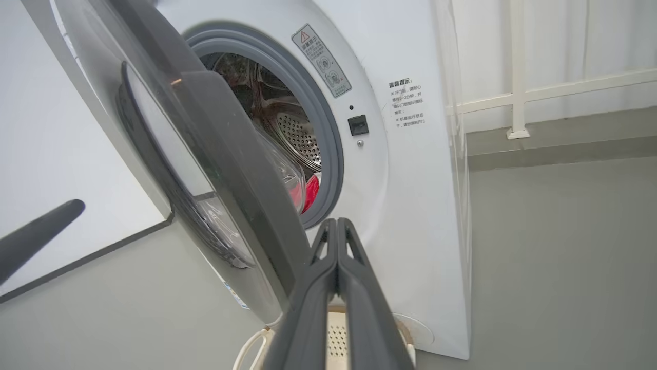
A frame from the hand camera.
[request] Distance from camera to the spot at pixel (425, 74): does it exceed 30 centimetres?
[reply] no
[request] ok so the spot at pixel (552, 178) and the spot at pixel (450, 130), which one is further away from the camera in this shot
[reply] the spot at pixel (552, 178)
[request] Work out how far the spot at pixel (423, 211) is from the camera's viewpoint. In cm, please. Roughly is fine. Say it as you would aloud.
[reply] thirty-one centimetres
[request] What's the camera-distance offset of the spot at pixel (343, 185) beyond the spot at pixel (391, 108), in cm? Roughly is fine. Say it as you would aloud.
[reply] eleven centimetres
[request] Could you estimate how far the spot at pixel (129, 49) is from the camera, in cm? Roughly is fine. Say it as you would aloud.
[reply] fourteen centimetres
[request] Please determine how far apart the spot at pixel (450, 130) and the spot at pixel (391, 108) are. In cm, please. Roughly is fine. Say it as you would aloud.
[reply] seven centimetres
